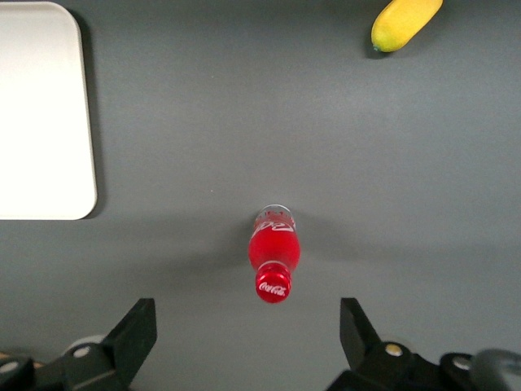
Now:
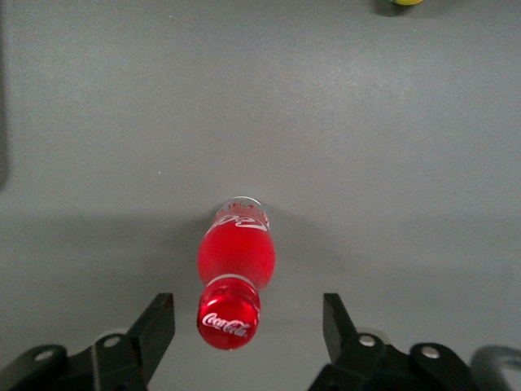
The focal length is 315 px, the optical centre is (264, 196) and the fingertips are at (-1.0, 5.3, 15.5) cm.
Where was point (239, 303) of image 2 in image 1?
[279, 276]
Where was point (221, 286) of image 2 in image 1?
[267, 267]
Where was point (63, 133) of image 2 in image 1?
[141, 167]
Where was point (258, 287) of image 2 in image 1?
[290, 270]
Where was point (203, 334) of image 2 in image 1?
[259, 294]
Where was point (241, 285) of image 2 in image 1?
[279, 267]
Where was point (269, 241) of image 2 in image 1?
[296, 239]
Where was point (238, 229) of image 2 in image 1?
[274, 232]
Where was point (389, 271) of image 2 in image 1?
[393, 254]
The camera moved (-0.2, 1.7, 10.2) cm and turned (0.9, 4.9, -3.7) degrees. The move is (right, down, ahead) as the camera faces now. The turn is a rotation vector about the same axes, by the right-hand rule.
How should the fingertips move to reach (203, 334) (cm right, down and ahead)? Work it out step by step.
Same point in image 1: (259, 294)
Lens distortion: small
Corrected for the turn = (259, 294) rotated by (-0.9, -4.9, 3.7) degrees = (225, 299)
Disparity in y = 299 - 334 = -35 px
Pixels from centre = 299 - 196 = 103 px
Depth = (focal length · move down - pixels from centre · move ahead) / disparity = (315 · 1.7 - 103 · 10.2) / (-35) = (535.5 - 1050.6) / (-35) = -515.1 / (-35) = 14.7 cm
Right of the camera = (x - centre x) · depth / focal length = (203 - 264) · 14.7 / 315 = -2.8 cm
Down from the camera = (y - centre y) · depth / focal length = (334 - 196) · 14.7 / 315 = 6.4 cm
Offset = (right, down, depth) - fingertips = (-2.8, 6.4, 14.7) - (-1.0, 5.3, 15.5) = (-1.8, 1.1, -0.8) cm
If I closed now, would that point be between the fingertips? maybe
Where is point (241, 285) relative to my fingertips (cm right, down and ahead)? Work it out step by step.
Same point in image 1: (279, 267)
Lens distortion: small, but the point shifts too little to triangulate reliably
Depth by eye ≈ 14.4 cm
Right of the camera = (x - centre x) · depth / focal length = (241 - 264) · 14.4 / 315 = -1.1 cm
Down from the camera = (y - centre y) · depth / focal length = (285 - 196) · 14.4 / 315 = 4.1 cm
Offset = (right, down, depth) - fingertips = (-1.1, 4.1, 14.4) - (-1.0, 5.3, 15.5) = (-0.1, -1.2, -1.1) cm
If I closed now, would that point be between the fingertips? maybe
